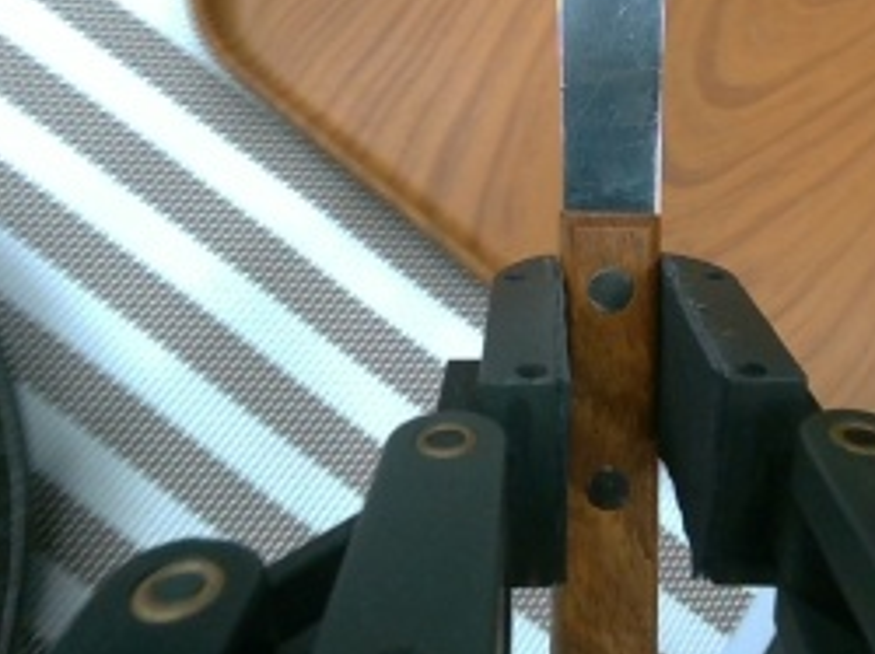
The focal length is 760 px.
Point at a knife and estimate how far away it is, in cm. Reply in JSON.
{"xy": [603, 361], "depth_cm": 9.2}
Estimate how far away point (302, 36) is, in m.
0.18
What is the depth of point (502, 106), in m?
0.19
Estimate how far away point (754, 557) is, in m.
0.07
